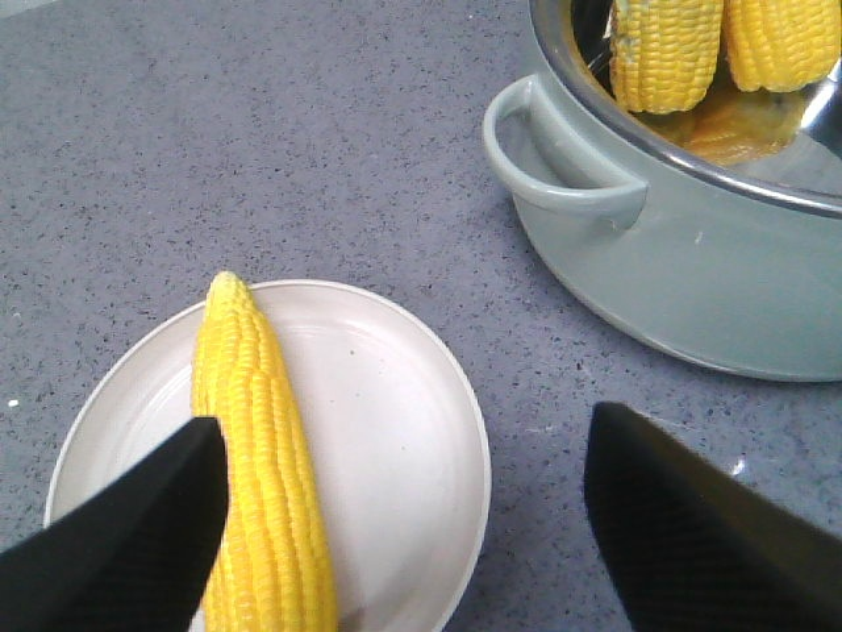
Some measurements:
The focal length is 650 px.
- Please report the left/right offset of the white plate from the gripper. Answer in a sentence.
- Centering the tool tip on the white plate calls for a sideways translation of 0.6cm left.
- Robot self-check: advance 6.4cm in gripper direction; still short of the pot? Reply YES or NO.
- YES.
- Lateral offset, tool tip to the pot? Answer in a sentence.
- The sideways correction needed to align the end effector with the pot is 11.2cm right.
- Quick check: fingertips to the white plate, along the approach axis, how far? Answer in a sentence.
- To be level with the white plate, the gripper must still advance 17.0cm.
